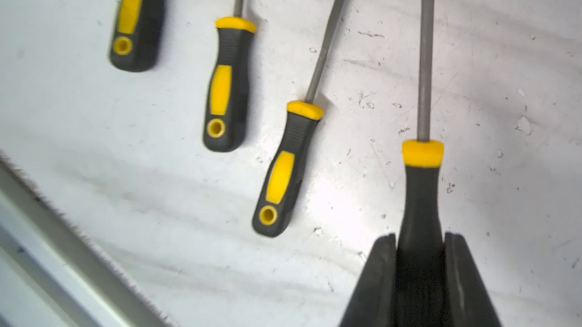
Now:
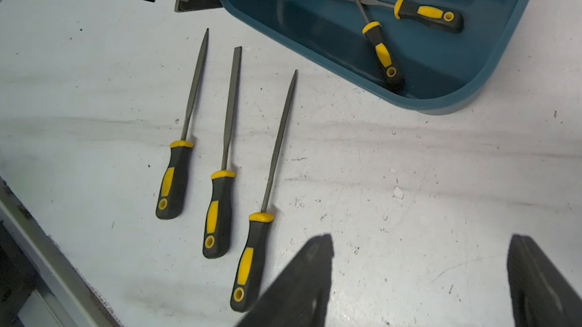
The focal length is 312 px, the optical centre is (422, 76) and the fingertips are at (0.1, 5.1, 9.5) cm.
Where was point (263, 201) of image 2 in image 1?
[309, 86]
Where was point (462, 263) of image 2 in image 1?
out of view
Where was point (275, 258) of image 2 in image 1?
[321, 170]
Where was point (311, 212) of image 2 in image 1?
[385, 120]
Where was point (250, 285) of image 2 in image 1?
[286, 204]
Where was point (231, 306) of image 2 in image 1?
[253, 226]
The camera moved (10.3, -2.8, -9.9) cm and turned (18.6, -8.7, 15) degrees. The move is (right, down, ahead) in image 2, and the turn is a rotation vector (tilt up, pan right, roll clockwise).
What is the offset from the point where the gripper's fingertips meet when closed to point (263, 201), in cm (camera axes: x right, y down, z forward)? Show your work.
Match in image 1: (309, 86)
Lens distortion: small
Without the rotation = (309, 86) rotated by (-18.6, 8.7, -15) degrees = (374, 213)
Disparity in x = 374 - 263 = 111 px
Pixels from centre = 374 - 422 = -48 px
Depth = (focal length · move right - pixels from centre · move ahead) / disparity = (312 · 10.3 - (-48) · (-9.9)) / 111 = (3213.6 - 475.2) / 111 = 2738.4 / 111 = 24.7 cm
Right of the camera ≈ -12.6 cm
Down from the camera ≈ 9.3 cm
From the fingertips = (right, down, depth) - fingertips = (-12.6, 9.3, 24.7) - (0.1, 5.1, 9.5) = (-12.7, 4.2, 15.2) cm
Between the fingers? no
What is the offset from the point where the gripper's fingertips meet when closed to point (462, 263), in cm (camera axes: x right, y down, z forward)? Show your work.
Match in image 1: out of view, so can't triangulate
Depth by eye ≈ 21.0 cm
Right of the camera ≈ 2.7 cm
Down from the camera ≈ 11.8 cm
From the fingertips = (right, down, depth) - fingertips = (2.7, 11.8, 21.0) - (0.1, 5.1, 9.5) = (2.6, 6.7, 11.5) cm
Between the fingers? no
